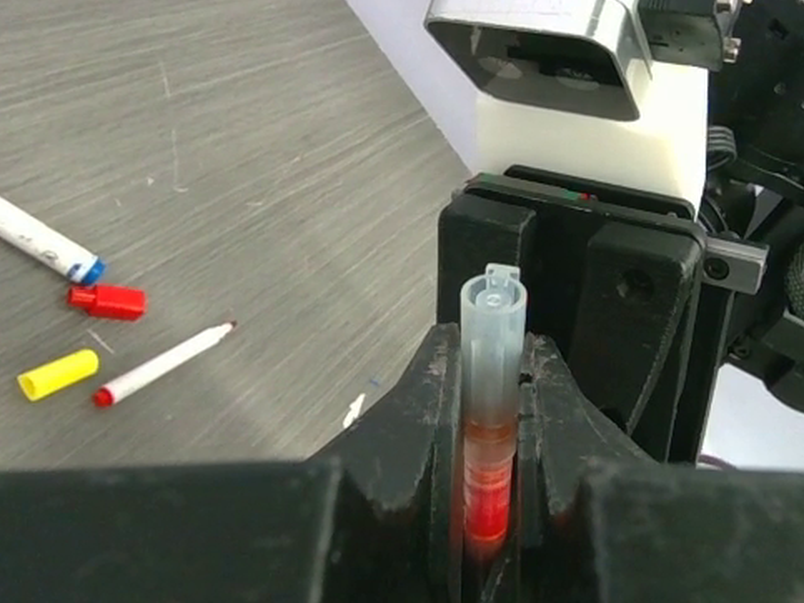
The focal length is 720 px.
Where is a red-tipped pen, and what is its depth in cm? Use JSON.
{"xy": [165, 363], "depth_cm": 35.8}
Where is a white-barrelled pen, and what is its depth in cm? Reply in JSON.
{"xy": [490, 327], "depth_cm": 11.3}
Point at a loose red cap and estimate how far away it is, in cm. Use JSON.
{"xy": [110, 300], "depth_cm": 34.6}
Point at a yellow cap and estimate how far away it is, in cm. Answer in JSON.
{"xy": [57, 373], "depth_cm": 31.7}
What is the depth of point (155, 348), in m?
0.365
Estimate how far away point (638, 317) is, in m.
0.156
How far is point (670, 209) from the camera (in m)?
0.169
